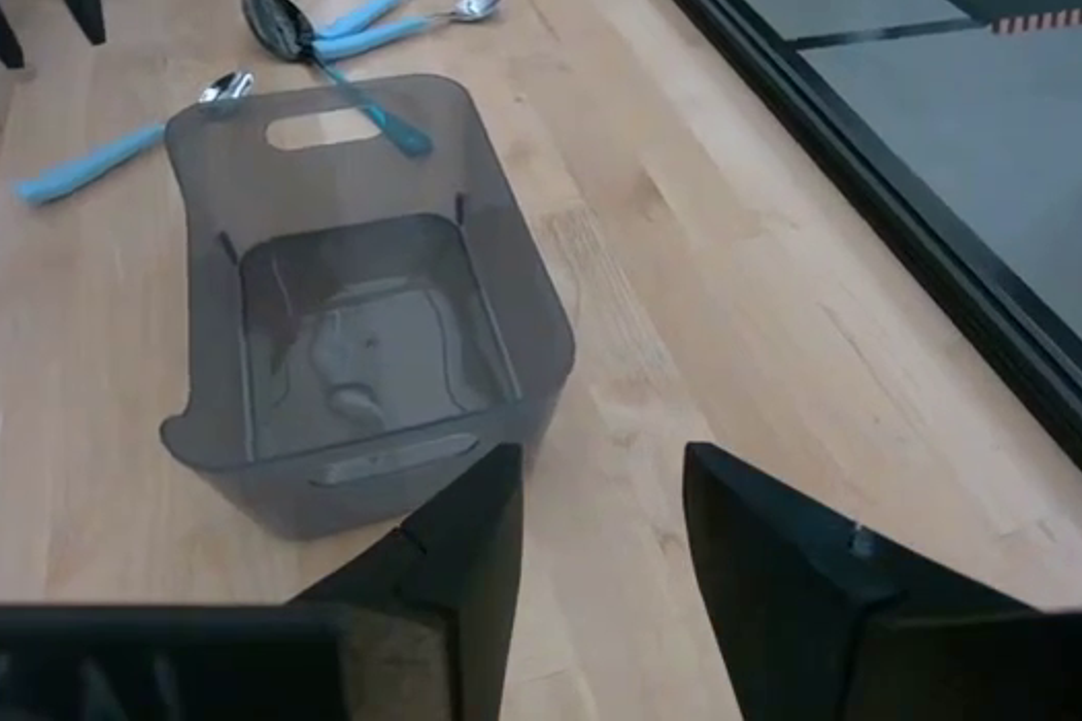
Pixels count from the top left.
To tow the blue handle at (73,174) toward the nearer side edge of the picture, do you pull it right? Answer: no
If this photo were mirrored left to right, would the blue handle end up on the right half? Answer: yes
